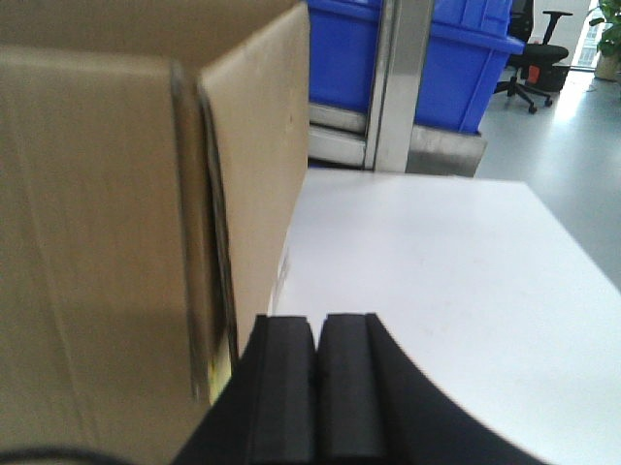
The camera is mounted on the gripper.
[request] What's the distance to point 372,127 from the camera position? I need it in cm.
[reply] 71.5
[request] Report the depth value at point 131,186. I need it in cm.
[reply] 14.9
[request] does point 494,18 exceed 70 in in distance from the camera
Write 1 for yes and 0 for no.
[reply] 0
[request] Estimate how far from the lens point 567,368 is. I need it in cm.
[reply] 40.3
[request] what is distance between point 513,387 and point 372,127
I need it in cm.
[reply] 43.6
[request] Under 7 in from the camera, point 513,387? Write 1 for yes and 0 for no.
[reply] 0
